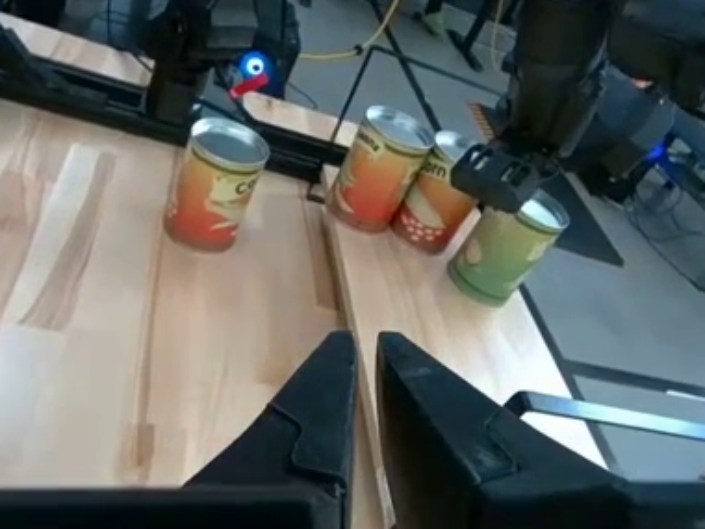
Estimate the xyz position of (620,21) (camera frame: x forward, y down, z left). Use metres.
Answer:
(0.374, -0.147, -0.162)

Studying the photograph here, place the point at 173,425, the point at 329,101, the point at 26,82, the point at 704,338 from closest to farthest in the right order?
the point at 173,425 → the point at 26,82 → the point at 704,338 → the point at 329,101

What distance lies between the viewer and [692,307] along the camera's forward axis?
2.777m

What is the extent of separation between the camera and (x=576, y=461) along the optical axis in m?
0.065

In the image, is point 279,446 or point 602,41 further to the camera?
point 602,41

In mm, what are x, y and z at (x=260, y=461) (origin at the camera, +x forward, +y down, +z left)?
(63, 20, 10)

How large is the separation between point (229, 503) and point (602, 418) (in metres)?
0.287

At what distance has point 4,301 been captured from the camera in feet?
1.341

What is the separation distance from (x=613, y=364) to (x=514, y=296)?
1.754 metres

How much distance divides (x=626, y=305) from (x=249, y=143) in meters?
2.371

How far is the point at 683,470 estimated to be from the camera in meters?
1.919

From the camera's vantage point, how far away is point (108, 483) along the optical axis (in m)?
0.350

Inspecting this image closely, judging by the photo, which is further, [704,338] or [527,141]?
[704,338]

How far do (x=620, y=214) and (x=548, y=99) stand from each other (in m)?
3.144

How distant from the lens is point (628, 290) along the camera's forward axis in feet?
8.688

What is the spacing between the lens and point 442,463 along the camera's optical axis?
6.9cm

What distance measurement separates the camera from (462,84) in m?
3.805

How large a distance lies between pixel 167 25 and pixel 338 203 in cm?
23.7

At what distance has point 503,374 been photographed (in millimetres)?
505

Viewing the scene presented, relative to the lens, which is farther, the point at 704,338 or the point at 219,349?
the point at 704,338

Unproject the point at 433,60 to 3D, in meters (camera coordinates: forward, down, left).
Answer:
(3.913, -1.304, -0.510)

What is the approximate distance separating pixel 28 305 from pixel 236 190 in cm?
17.9

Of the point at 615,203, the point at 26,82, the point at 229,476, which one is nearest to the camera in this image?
the point at 229,476
